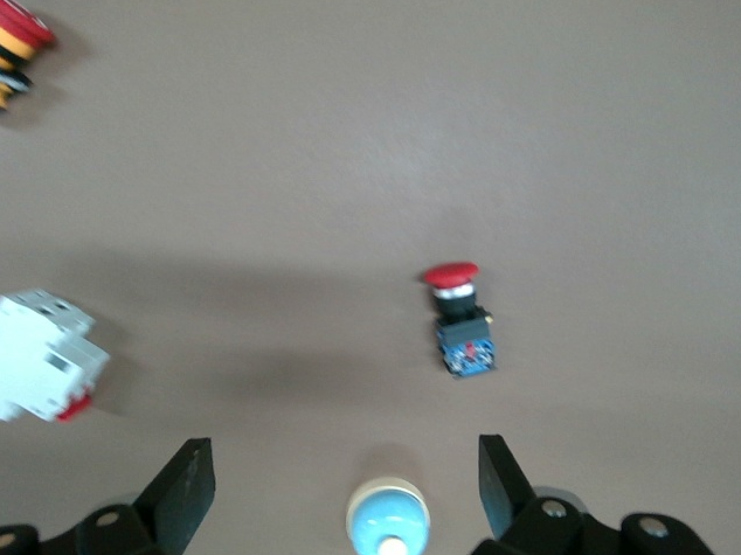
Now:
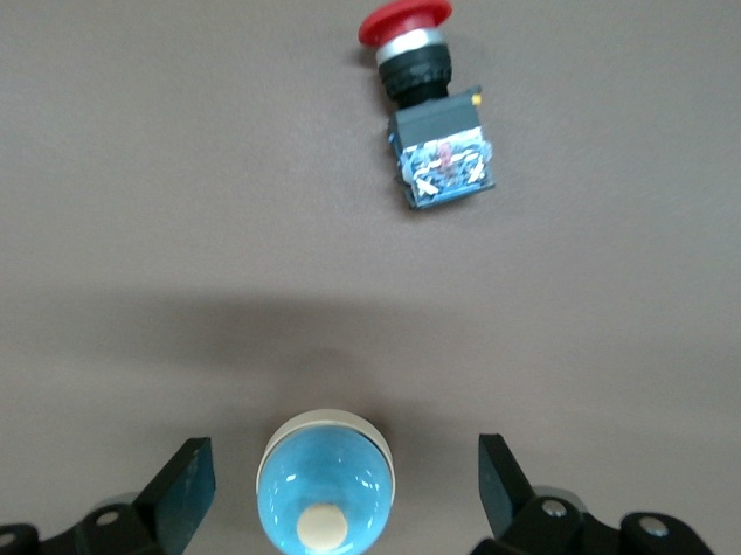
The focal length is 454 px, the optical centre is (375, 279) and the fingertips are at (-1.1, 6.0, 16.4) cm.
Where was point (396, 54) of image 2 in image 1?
[445, 297]
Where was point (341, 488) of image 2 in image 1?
[400, 528]
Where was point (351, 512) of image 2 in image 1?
[405, 541]
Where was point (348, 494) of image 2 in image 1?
[405, 531]
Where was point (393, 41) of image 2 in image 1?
[444, 289]
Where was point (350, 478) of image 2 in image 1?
[403, 521]
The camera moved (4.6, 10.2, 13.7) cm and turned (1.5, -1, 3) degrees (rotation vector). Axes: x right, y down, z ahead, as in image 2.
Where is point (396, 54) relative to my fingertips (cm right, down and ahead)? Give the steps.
Match in image 1: (445, 297)
Lens distortion: small
With the camera's turn undone = (445, 297) rotated by (-1.5, 1, -3) degrees = (454, 305)
Parallax in y = 305 − 54 = 251 px
Pixels from centre = 305 − 279 = 26 px
Depth = (focal length × move down − pixels from centre × move ahead) ÷ parallax = (454 × 10.2 − 26 × 13.7) ÷ 251 = (4630.8 − 356.2) ÷ 251 = 4274.6 ÷ 251 = 17.0 cm
Right of the camera = (x − centre x) × depth ÷ focal length = (396 − 375) × 17.0 ÷ 454 = 0.8 cm
Down from the camera = (y − centre y) × depth ÷ focal length = (54 − 279) × 17.0 ÷ 454 = -8.4 cm
Offset = (right, down, depth) − fingertips = (0.8, -8.4, 17.0) − (-1.1, 6.0, 16.4) = (1.9, -14.4, 0.6) cm
Between the fingers? no
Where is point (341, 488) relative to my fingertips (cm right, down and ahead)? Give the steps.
Match in image 1: (400, 528)
Lens distortion: small
With the camera's turn undone = (400, 528) rotated by (-1.5, 1, -3) degrees = (422, 542)
Parallax in x = 422 − 341 = 81 px
Pixels from centre = 422 − 375 = 47 px
Depth = (focal length × move right − pixels from centre × move ahead) ÷ parallax = (454 × 4.6 − 47 × 13.7) ÷ 81 = (2088.4 − 643.9) ÷ 81 = 1444.5 ÷ 81 = 17.8 cm
Right of the camera = (x − centre x) × depth ÷ focal length = (341 − 375) × 17.8 ÷ 454 = -1.3 cm
Down from the camera = (y − centre y) × depth ÷ focal length = (488 − 279) × 17.8 ÷ 454 = 8.2 cm
Offset = (right, down, depth) − fingertips = (-1.3, 8.2, 17.8) − (-1.1, 6.0, 16.4) = (-0.2, 2.2, 1.4) cm
Between the fingers? no
